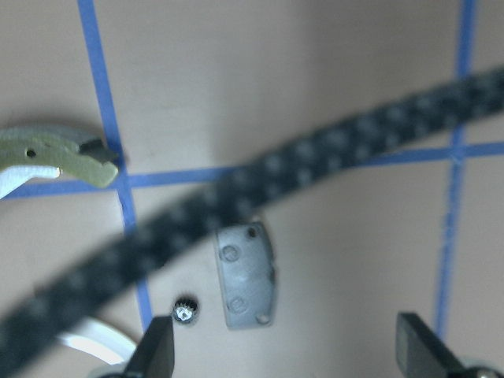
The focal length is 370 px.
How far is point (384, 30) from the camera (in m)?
0.236
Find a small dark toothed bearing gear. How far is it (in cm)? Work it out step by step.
Location: (184, 311)
Opposite edges: (181, 323), (188, 298)
Size in the image = √((188 − 181)² + (323 − 298)²) = 26 px
Real size ≈ 2.1 cm
Distance from the camera = focal length × real size / size in the image = 370 × 2.1 / 26 = 29.9 cm
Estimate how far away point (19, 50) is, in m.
0.239
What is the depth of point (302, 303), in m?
0.297
